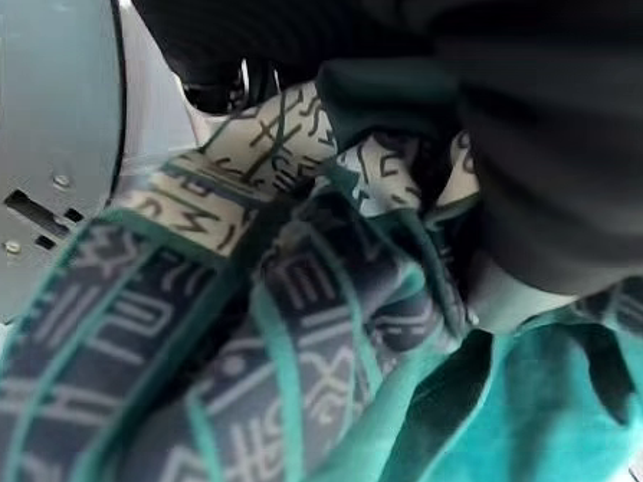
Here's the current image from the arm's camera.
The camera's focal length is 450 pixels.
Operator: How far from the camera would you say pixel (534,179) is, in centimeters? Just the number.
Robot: 6.1
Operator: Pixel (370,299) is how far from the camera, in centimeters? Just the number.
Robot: 7.6
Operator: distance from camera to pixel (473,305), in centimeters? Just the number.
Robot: 8.6
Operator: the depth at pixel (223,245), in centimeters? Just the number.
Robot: 7.7
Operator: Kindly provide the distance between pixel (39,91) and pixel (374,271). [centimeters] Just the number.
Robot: 21.9
